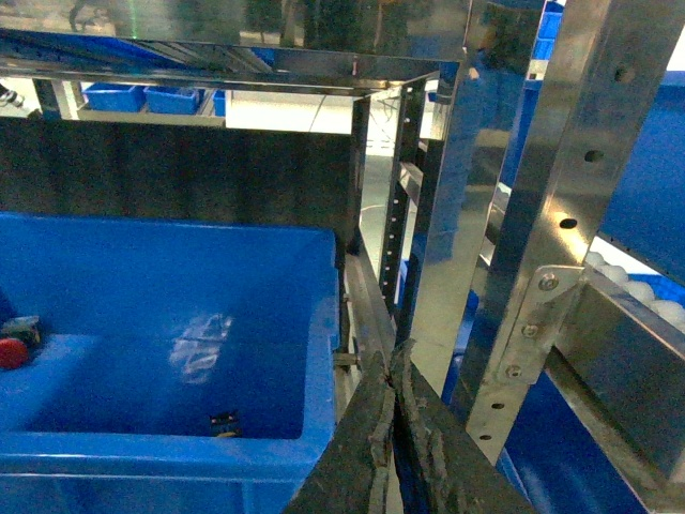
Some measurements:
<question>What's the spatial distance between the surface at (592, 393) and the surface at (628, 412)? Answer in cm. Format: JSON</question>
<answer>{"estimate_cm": 4.6}</answer>
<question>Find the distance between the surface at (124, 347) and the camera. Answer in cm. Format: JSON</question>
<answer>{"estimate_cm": 55.4}</answer>
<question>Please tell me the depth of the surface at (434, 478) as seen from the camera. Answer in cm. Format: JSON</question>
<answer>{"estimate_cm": 6.4}</answer>
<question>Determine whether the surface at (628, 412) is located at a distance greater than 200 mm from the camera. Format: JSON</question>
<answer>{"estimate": true}</answer>
